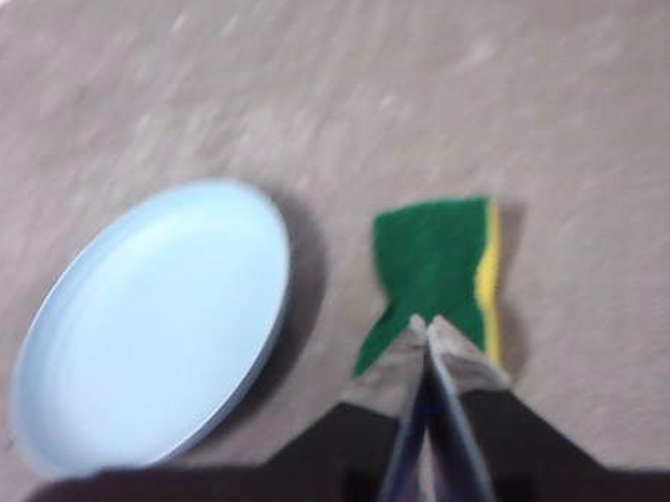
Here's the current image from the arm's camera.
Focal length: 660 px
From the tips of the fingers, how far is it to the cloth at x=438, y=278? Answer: 7.5 inches
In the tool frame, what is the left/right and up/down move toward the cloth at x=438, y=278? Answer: right by 0.2 inches, down by 3.0 inches
